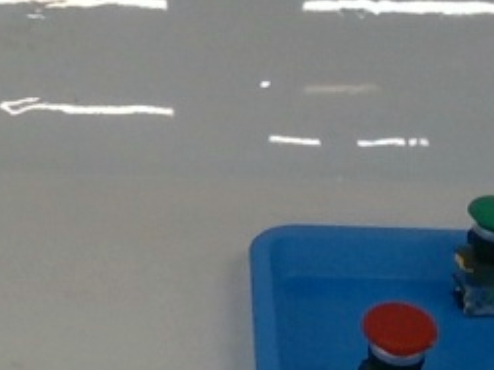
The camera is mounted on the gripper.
(1) Please work out how wide the round red-capped push button at [399, 330] is. Give it in mm.
Solution: 37 mm.
